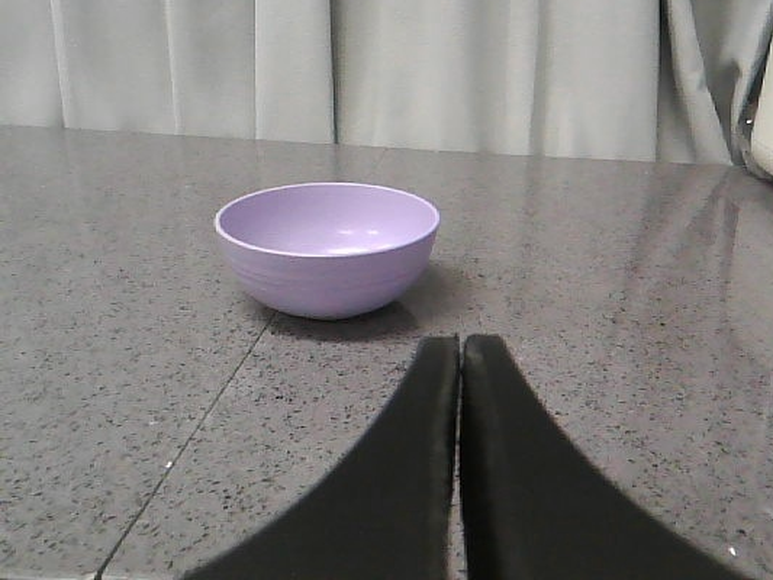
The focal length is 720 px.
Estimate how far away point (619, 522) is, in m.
0.068
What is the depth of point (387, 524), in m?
0.067
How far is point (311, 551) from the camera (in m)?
0.061
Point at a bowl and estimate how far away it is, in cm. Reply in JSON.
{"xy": [342, 225], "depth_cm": 50.0}
